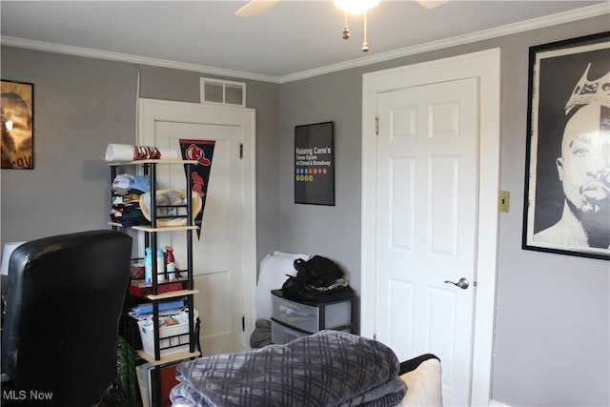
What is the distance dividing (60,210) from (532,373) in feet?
9.39

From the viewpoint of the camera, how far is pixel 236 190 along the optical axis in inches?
147

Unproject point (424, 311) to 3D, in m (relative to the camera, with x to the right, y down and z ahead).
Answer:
(0.74, 0.66, 2.96)

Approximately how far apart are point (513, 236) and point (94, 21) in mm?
2447

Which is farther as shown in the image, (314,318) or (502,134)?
(314,318)

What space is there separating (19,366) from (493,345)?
7.45 feet

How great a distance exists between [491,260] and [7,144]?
2.82 meters

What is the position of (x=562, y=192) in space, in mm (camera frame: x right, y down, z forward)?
(1270, -56, 2365)

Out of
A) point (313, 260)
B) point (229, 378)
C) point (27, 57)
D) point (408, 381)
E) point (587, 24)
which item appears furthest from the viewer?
point (313, 260)

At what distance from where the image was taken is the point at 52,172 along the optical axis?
2926 mm

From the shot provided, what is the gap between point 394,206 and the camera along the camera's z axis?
10.2 feet

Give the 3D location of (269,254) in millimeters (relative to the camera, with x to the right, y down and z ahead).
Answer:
(-292, 413, 3930)

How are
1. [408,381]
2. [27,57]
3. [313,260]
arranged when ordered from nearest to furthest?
[408,381], [27,57], [313,260]

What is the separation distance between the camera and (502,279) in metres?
2.62

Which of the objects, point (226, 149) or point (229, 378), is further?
point (226, 149)

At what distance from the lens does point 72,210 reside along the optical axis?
3000mm

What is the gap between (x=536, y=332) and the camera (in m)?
2.49

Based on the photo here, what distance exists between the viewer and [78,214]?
3023 millimetres

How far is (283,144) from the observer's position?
3930mm

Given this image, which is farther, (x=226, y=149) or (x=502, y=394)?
(x=226, y=149)

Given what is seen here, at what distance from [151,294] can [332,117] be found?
5.76ft

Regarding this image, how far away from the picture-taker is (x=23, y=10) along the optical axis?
2275 millimetres

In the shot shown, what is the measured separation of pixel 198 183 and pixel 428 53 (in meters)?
1.82
